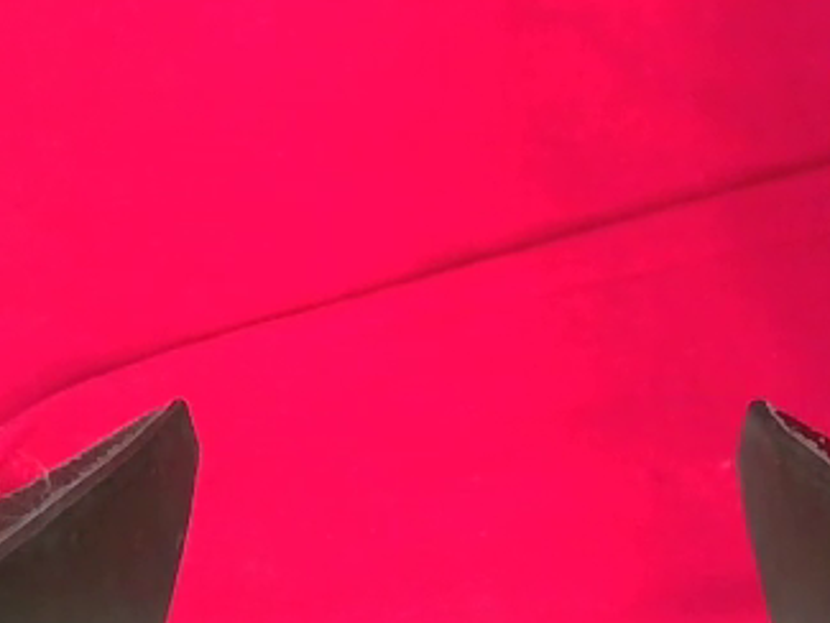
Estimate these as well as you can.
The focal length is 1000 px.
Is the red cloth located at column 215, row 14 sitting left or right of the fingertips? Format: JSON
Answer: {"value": "left"}
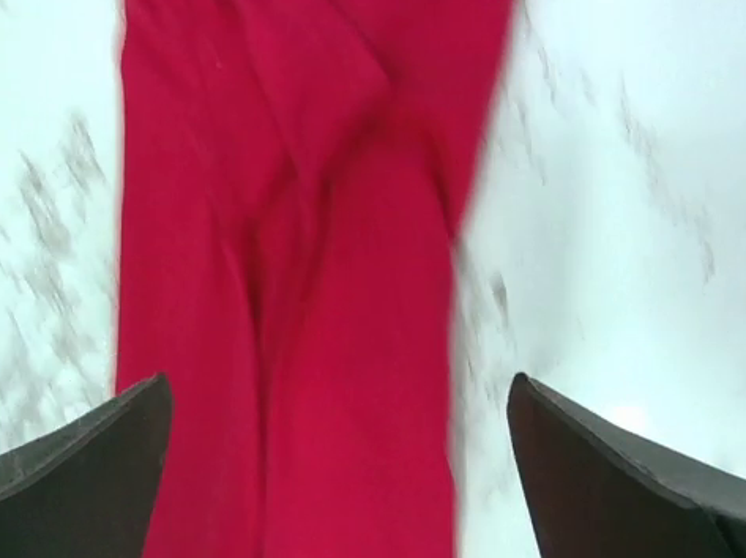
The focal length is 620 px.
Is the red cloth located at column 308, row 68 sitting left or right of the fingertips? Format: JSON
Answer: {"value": "left"}
